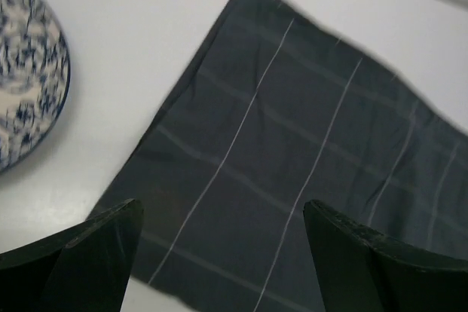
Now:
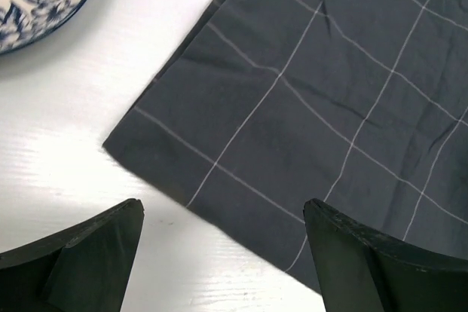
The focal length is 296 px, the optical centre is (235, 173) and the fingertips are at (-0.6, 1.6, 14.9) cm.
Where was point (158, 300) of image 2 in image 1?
out of view
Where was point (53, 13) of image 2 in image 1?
[25, 139]
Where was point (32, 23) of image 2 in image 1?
[8, 150]
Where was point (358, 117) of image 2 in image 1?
[296, 188]
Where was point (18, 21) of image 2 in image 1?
out of view
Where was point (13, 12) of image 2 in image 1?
out of view
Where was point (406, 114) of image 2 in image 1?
[340, 178]
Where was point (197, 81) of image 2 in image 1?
[151, 176]
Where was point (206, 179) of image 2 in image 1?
[164, 261]
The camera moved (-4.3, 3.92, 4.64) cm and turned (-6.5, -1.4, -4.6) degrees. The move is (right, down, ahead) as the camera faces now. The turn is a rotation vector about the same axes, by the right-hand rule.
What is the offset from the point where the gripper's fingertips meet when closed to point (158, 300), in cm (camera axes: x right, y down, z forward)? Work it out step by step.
Same point in image 1: out of view, so can't triangulate
Depth ≈ 21.7 cm
Right of the camera = (x - centre x) * depth / focal length = (158 - 235) * 21.7 / 296 = -5.6 cm
Down from the camera = (y - centre y) * depth / focal length = (300 - 173) * 21.7 / 296 = 9.3 cm
From the fingertips = (right, down, depth) - fingertips = (-5.6, 9.3, 21.7) - (-0.6, 1.6, 14.9) = (-5.0, 7.7, 6.8) cm
Would closing now pinch that exact spot? no
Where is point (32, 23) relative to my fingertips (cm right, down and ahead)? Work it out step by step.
Same point in image 1: (8, 150)
Lens distortion: small
Without the rotation = (8, 150) rotated by (6.5, 1.4, 4.6) degrees = (19, 99)
Disparity in y = 99 - 23 = 76 px
Pixels from centre = 99 - 173 = -74 px
Depth = (focal length * move down - pixels from centre * move ahead) / disparity = (296 * 3.92 - (-74) * 4.64) / 76 = (1160.32 - (-343.36)) / 76 = 1503.68 / 76 = 19.8 cm
Right of the camera ≈ -13.8 cm
Down from the camera ≈ -10.2 cm
From the fingertips = (right, down, depth) - fingertips = (-13.8, -10.2, 19.8) - (-0.6, 1.6, 14.9) = (-13.2, -11.8, 4.9) cm
Would closing now pinch that exact spot? no
